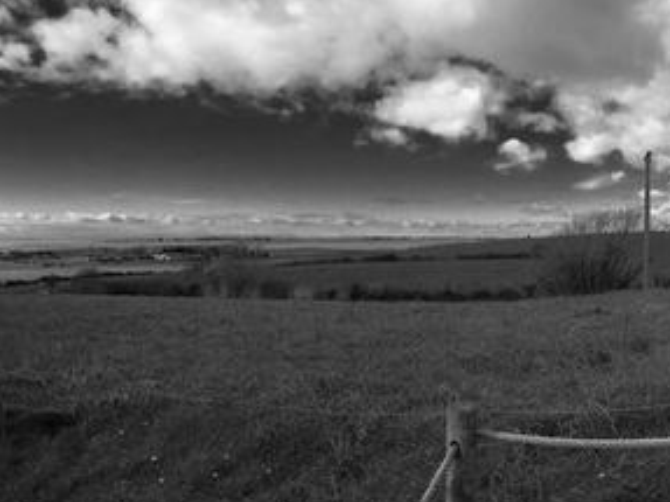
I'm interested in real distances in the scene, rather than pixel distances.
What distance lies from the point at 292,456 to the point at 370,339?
15.5 m

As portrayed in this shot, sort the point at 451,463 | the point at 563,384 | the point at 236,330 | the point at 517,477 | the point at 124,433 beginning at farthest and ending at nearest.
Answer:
the point at 236,330
the point at 563,384
the point at 124,433
the point at 517,477
the point at 451,463

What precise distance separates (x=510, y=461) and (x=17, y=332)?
77.1 ft

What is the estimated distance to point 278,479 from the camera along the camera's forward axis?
9778mm

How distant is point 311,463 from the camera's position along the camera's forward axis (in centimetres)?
992

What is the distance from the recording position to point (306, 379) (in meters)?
15.7

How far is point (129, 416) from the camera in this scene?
12.3 m

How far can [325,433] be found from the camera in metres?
10.4

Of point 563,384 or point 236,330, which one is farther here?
point 236,330

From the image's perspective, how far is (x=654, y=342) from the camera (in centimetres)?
2346

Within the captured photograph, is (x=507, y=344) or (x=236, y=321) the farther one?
(x=236, y=321)

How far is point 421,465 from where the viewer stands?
951 centimetres

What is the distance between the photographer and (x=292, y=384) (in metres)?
15.1

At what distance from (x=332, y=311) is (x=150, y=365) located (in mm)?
24036

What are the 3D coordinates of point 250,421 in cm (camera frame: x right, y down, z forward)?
(-87, 173, 1104)

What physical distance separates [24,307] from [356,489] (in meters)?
40.1

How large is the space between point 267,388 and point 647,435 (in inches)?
213

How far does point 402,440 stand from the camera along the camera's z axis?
10.2 m

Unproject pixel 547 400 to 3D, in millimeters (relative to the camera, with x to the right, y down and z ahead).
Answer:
(2203, 1703, 13478)

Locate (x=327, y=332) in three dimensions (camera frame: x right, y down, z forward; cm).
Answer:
(-34, 207, 2817)

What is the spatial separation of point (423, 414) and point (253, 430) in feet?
5.25

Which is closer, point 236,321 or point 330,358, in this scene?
point 330,358

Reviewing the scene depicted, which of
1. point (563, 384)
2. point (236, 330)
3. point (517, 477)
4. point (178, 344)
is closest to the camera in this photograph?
point (517, 477)
